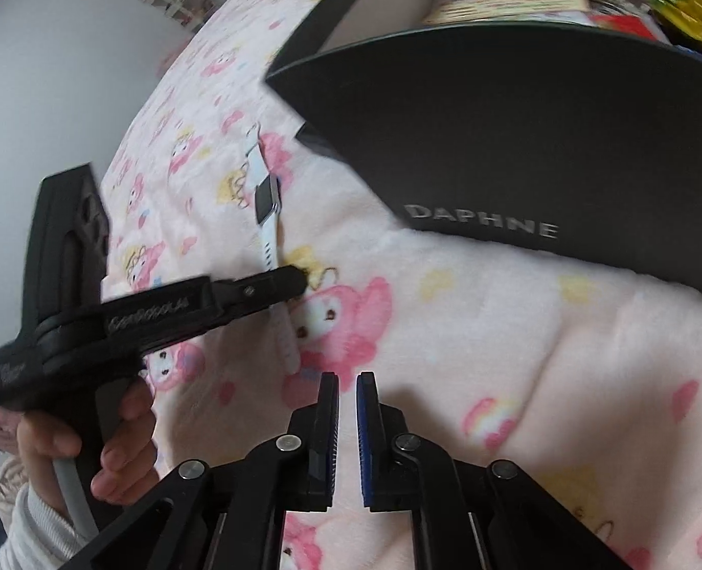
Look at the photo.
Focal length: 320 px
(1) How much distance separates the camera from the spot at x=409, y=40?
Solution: 5 cm
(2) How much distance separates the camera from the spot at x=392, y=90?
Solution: 7 cm
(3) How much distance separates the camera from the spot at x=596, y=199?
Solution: 7 cm
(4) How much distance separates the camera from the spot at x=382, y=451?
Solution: 8 cm
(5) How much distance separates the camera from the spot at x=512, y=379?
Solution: 11 cm
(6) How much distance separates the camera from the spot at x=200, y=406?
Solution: 21 cm
